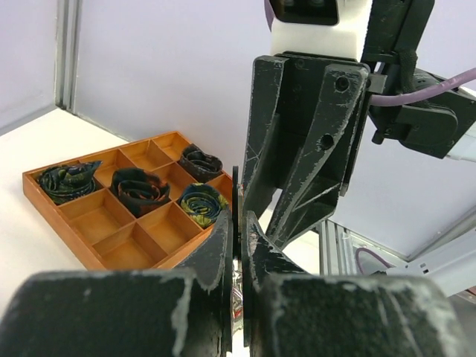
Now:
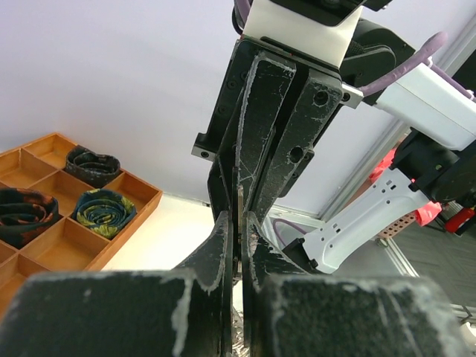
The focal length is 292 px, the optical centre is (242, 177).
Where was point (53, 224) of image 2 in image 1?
[163, 205]
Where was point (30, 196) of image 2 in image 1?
[151, 178]
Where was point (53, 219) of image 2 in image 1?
[164, 200]
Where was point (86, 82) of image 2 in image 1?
[209, 91]
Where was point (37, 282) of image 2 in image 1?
on the gripper
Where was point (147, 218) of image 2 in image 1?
hidden
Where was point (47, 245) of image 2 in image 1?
[155, 221]
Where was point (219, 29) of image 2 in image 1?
hidden
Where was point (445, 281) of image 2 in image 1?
out of view
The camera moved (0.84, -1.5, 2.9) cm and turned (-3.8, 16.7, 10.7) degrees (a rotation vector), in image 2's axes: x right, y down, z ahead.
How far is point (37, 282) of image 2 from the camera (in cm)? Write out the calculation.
Same point in image 1: it moves with the camera, so can't triangulate
Depth ≈ 3.4 cm
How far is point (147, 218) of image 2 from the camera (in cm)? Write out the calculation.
Same point in image 1: hidden, so can't triangulate
Depth ≈ 59.9 cm
